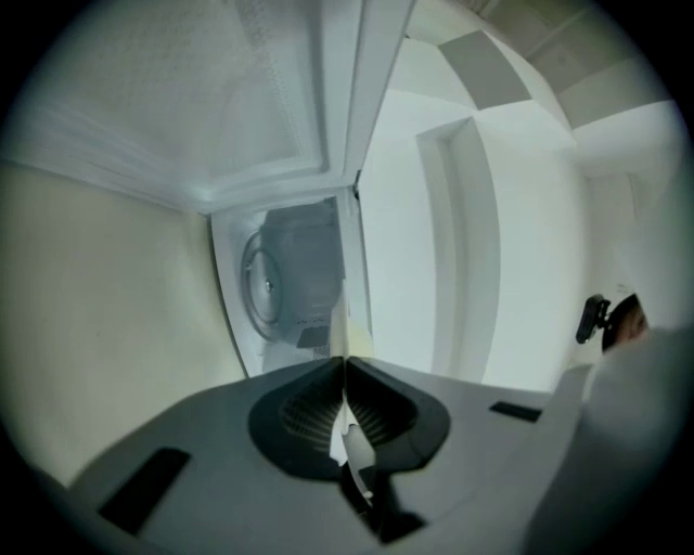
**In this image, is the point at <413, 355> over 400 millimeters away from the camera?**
Yes

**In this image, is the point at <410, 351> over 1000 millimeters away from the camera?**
No

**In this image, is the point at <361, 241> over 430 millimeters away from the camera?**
No

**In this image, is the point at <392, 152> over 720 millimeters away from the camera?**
No

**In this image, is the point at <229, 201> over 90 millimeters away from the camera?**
Yes

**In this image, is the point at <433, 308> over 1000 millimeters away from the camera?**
No

